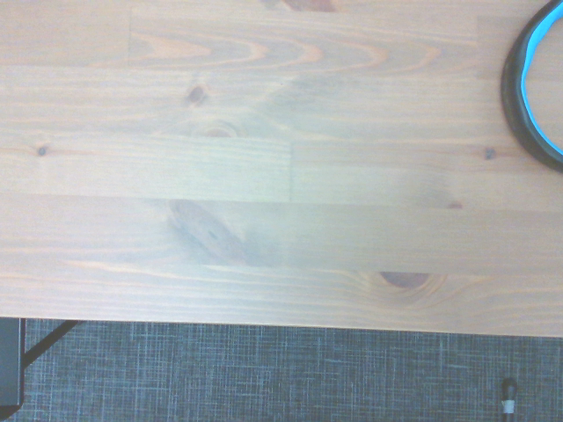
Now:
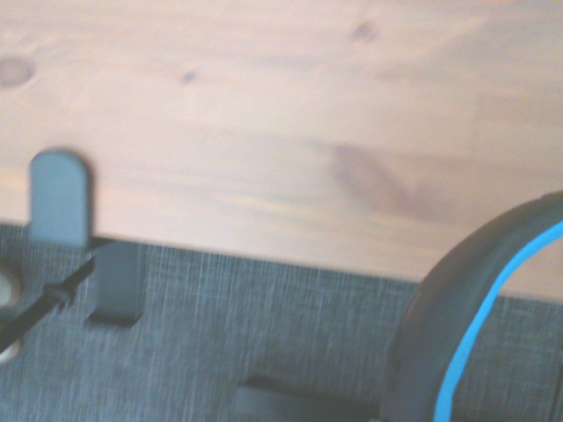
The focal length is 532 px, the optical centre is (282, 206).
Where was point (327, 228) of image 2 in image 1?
[169, 281]
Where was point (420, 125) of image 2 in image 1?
[238, 181]
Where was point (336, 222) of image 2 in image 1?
[176, 276]
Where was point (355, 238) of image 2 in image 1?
[195, 288]
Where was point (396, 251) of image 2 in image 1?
[233, 296]
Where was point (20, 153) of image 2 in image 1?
out of view
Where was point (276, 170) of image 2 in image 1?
[117, 234]
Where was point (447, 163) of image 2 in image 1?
[266, 212]
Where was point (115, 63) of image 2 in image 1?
out of view
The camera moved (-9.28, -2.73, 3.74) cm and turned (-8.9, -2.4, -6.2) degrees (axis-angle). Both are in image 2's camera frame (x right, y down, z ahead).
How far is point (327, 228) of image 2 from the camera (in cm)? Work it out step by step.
Match in image 1: (169, 281)
Lens distortion: small
Corrected for the turn = (169, 281) rotated by (8.9, 2.4, 6.2) degrees = (190, 187)
Disparity in x = 190 - 327 = -137 px
Pixels from centre = 190 - 282 = -92 px
Depth = (focal length · move right - pixels from centre · move ahead) / disparity = (532 · (-9.28) - (-92) · 3.74) / (-137) = (-4936.96 - (-344.08)) / (-137) = -4592.88 / (-137) = 33.5 cm
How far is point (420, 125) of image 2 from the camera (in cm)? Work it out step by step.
Match in image 1: (238, 181)
Lens distortion: small
Corrected for the turn = (238, 181) rotated by (8.9, 2.4, 6.2) degrees = (267, 94)
Disparity in x = 267 - 420 = -153 px
Pixels from centre = 267 - 282 = -15 px
Depth = (focal length · move right - pixels from centre · move ahead) / disparity = (532 · (-9.28) - (-15) · 3.74) / (-153) = (-4936.96 - (-56.1)) / (-153) = -4880.86 / (-153) = 31.9 cm
